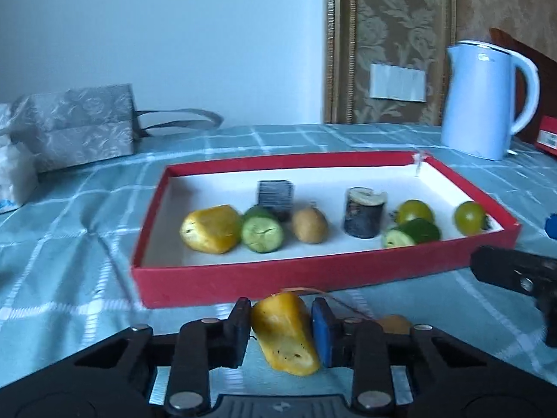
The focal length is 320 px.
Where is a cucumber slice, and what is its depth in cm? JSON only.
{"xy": [263, 233], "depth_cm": 23.8}
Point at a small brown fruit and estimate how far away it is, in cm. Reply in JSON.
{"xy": [309, 225], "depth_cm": 24.8}
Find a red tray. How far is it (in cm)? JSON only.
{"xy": [285, 282], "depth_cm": 19.8}
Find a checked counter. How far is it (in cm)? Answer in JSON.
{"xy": [70, 243], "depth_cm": 25.2}
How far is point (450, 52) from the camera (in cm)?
52.6
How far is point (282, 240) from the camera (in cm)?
24.7
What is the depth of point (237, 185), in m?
0.35
